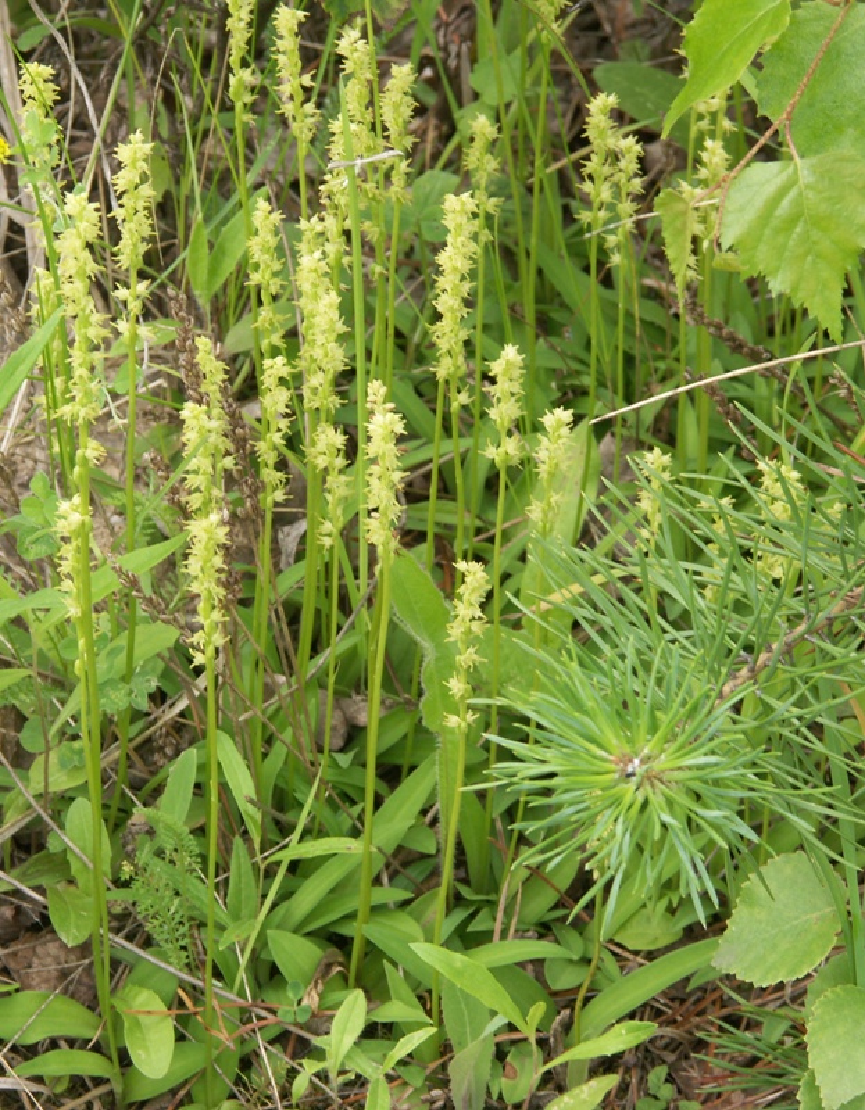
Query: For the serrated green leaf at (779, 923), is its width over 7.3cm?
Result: No
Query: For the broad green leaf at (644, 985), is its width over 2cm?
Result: No
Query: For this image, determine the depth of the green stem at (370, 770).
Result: About 50.2cm
